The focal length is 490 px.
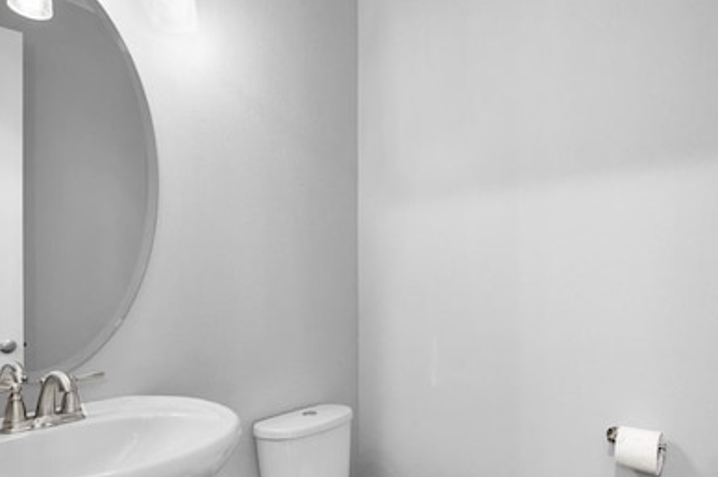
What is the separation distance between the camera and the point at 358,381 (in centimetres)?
192

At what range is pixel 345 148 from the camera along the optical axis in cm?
195

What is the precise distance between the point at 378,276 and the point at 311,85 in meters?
0.73

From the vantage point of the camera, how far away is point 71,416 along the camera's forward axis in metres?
1.03

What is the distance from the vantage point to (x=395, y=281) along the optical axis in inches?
72.9

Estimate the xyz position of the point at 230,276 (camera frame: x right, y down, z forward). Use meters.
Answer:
(-0.38, 0.12, 1.51)

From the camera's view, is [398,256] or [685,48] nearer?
[685,48]

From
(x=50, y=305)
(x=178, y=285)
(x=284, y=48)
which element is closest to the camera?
(x=50, y=305)

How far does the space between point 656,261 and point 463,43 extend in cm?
96

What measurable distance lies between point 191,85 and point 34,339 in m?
0.77

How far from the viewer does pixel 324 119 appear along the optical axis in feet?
6.13

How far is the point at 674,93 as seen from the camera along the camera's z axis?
131 cm

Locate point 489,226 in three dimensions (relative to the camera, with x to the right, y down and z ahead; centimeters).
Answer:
(44, -3, 163)

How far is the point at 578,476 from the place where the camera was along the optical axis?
53.9 inches

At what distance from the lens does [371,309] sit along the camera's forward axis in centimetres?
192

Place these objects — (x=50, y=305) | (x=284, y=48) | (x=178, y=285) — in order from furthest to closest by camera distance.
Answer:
(x=284, y=48), (x=178, y=285), (x=50, y=305)

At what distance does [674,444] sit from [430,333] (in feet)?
2.67

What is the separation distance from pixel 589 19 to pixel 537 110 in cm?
28

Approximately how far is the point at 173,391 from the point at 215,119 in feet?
2.58

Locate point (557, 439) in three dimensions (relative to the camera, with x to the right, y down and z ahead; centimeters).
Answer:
(62, 62, 142)

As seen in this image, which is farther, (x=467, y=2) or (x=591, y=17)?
(x=467, y=2)

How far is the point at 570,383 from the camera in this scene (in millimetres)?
1409

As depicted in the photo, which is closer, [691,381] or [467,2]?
[691,381]
